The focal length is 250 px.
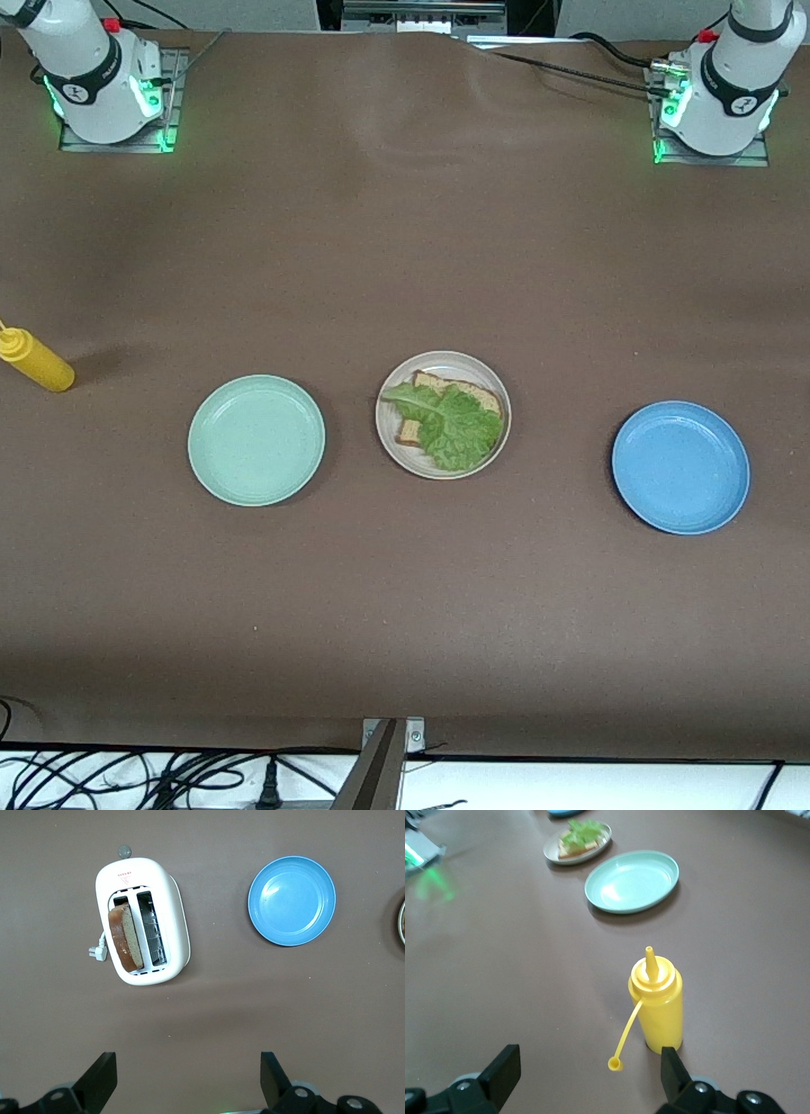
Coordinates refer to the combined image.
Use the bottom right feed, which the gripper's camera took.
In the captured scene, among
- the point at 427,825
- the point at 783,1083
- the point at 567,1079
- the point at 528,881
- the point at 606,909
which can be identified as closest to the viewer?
the point at 783,1083

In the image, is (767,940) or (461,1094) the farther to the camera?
(767,940)

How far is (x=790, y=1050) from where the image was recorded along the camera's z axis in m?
0.275

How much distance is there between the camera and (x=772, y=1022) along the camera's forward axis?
297mm

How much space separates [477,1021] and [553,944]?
0.624 feet

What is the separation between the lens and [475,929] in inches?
22.93

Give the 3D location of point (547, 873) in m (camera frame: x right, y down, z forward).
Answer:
(-0.166, -0.242, 0.661)

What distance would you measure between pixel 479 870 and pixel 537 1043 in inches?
26.24

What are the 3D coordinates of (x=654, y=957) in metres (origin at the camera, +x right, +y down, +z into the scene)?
(0.035, -0.004, 0.191)

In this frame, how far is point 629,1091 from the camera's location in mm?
292

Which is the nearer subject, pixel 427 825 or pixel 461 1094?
pixel 461 1094

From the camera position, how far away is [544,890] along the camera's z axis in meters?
0.611

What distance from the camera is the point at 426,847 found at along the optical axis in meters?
0.924

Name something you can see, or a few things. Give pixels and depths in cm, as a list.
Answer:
- bottle [656,1007]: 20.5 cm

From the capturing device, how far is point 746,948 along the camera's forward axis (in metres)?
0.369

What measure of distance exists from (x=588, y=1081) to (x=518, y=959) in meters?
0.278

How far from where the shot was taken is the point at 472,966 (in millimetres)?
502

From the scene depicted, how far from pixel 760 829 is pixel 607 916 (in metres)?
0.404
